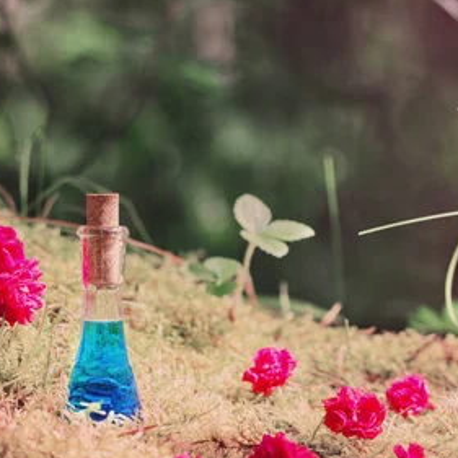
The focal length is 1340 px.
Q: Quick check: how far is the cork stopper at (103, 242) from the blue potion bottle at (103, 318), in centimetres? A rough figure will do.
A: Around 3 cm.
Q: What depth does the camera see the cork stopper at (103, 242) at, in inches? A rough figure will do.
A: Around 23 in.
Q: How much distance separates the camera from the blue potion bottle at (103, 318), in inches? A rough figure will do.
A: Around 24 in.
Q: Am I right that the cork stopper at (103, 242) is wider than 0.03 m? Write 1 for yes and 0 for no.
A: 0
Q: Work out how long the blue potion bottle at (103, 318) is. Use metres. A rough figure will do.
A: Around 0.10 m.
